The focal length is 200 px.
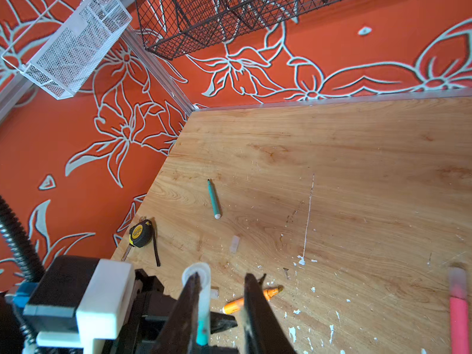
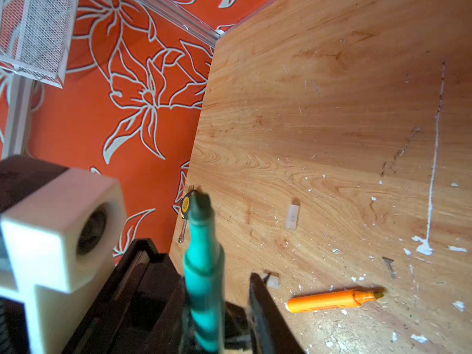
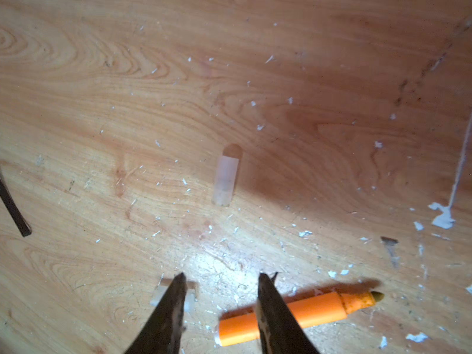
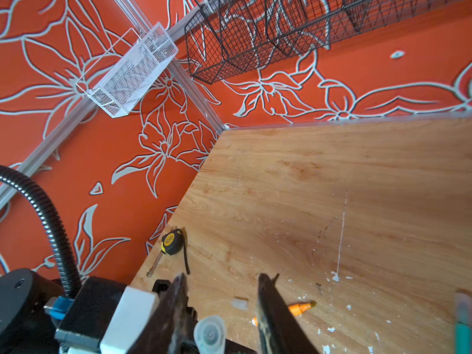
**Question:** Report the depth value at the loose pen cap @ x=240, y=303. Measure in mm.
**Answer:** 441 mm.

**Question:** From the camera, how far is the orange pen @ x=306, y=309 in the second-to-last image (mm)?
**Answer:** 148 mm.

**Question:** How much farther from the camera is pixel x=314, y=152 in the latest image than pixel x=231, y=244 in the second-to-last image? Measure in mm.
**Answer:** 392 mm.

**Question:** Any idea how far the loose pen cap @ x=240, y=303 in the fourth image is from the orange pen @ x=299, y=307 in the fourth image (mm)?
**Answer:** 131 mm.

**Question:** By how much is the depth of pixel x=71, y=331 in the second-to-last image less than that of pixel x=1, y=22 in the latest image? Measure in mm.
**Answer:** 207 mm.

